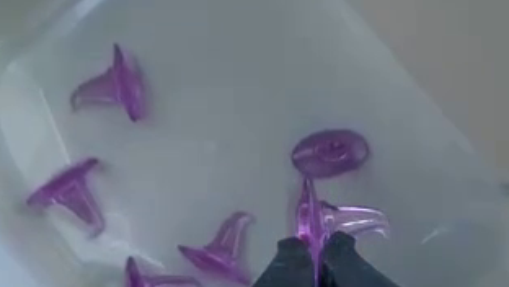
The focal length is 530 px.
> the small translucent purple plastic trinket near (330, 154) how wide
Approximately 0.6 inches.
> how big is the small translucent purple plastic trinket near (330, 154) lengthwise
Approximately 1.0 inches.
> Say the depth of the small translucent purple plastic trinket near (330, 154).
Approximately 6.8 inches.
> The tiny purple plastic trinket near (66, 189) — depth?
Approximately 6.6 inches.
